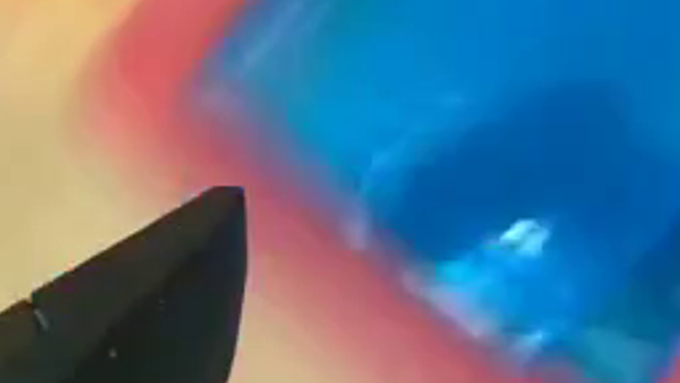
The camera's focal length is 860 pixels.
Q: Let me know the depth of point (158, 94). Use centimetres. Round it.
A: Approx. 29 centimetres
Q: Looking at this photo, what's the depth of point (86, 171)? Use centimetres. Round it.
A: Approx. 31 centimetres
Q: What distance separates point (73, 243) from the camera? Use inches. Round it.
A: Approx. 12 inches
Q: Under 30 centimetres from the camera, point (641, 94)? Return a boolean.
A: True
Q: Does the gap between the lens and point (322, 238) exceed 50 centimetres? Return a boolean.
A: False
